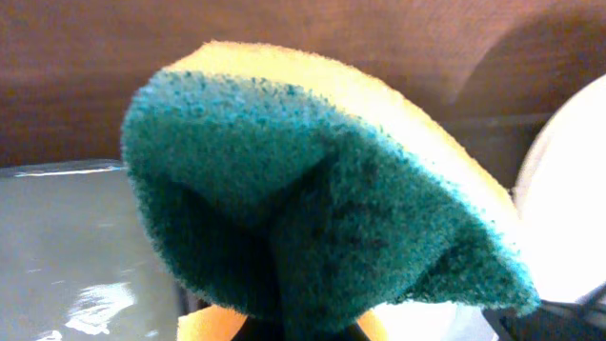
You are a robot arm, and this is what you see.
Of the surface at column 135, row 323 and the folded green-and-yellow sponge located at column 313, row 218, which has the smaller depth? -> folded green-and-yellow sponge located at column 313, row 218
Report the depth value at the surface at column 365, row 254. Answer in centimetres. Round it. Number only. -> 6
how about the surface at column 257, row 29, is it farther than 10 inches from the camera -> Nope.
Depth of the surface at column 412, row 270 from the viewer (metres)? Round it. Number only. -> 0.06
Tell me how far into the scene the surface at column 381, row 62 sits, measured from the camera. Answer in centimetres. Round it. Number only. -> 20
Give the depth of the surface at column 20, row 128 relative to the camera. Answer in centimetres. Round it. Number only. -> 17
